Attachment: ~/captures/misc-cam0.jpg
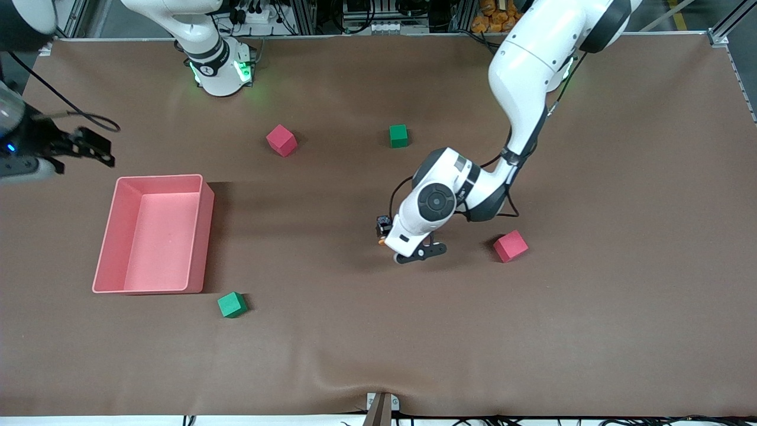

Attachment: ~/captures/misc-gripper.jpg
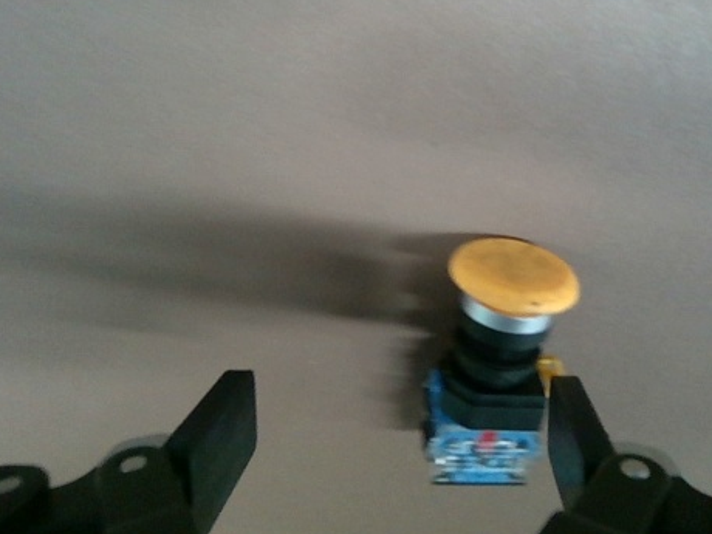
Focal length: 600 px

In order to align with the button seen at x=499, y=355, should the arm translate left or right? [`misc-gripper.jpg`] Right
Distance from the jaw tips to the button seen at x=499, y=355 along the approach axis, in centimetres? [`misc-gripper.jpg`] 0.9 centimeters
